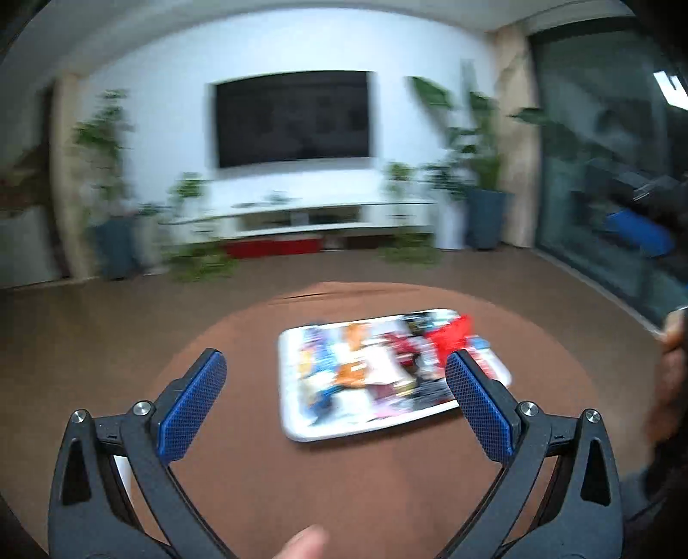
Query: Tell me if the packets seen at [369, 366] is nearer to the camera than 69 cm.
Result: yes
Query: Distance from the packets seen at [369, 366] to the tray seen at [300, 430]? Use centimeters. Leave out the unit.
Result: 11.5
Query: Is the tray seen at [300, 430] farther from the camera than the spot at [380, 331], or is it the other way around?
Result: spot at [380, 331]
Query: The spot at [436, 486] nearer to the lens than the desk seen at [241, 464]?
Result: yes
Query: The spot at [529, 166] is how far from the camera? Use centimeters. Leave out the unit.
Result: 190.9
